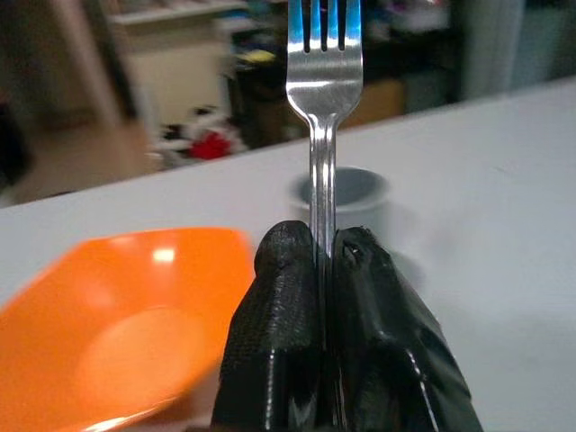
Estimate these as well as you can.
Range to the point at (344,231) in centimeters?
9

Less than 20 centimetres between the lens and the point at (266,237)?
yes

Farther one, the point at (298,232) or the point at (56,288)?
point at (56,288)

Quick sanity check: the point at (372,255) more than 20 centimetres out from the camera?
no

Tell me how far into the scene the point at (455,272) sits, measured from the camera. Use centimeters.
33

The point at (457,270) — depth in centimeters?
33

